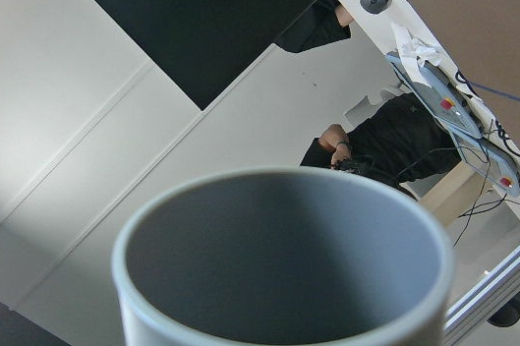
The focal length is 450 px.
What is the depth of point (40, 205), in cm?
279.9
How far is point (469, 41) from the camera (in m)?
0.649
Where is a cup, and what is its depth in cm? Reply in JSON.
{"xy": [264, 261], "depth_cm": 15.4}
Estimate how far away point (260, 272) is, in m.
0.154
